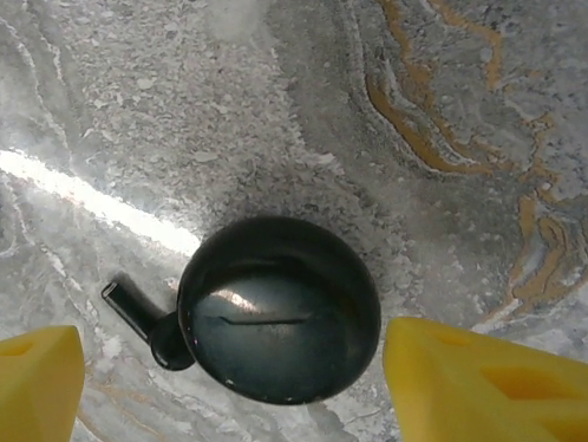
Question: Using clock directions with 12 straight ahead, is the black earbud at (x=144, y=324) nearer 9 o'clock or 3 o'clock for someone in front of the camera facing it?
Answer: 3 o'clock

Question: Which direction, left or right, would you tug the black earbud at (x=144, y=324) to get it nearer the middle of the image?
Answer: right

